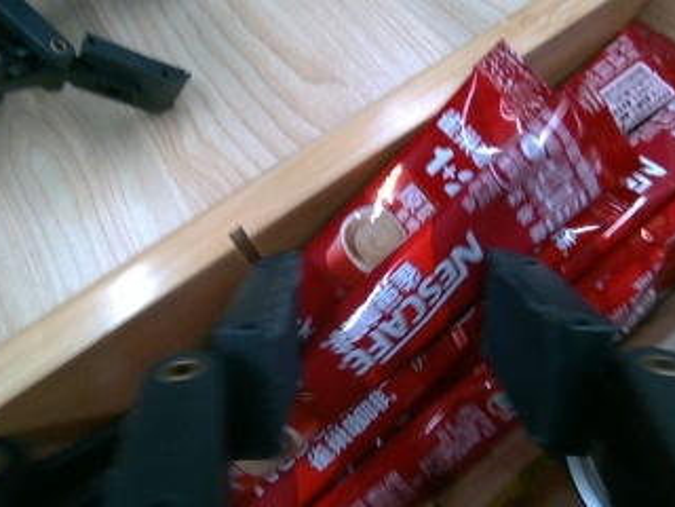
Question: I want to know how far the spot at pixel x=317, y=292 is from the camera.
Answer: Around 102 mm.

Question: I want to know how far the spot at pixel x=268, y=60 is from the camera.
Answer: Around 213 mm.

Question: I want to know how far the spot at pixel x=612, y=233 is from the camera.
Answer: Around 109 mm.

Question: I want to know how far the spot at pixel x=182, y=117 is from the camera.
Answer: Around 205 mm.

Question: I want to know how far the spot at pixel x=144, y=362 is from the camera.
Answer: Around 111 mm.

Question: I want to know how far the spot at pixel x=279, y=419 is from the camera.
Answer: Around 71 mm.

